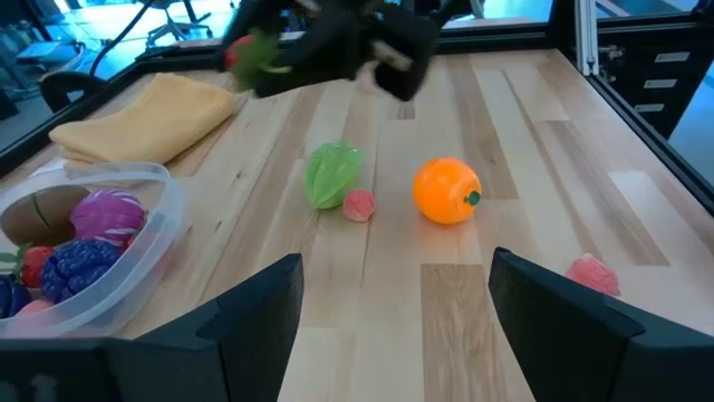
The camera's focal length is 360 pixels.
Considering the small pink crinkled toy at [588, 271] and the pale green leafy toy vegetable at [336, 158], which is farther from the gripper's fingertip position?
(a) the pale green leafy toy vegetable (b) the small pink crinkled toy
Answer: a
Which side should the gripper move toward to increase its distance from the orange toy fruit at [447, 184]?
(a) right (b) left
Answer: b
Determine whether the small pink crinkled toy at [588, 271] is down or up from the orange toy fruit at [447, 184] in the image.
(a) down (b) up
Answer: a
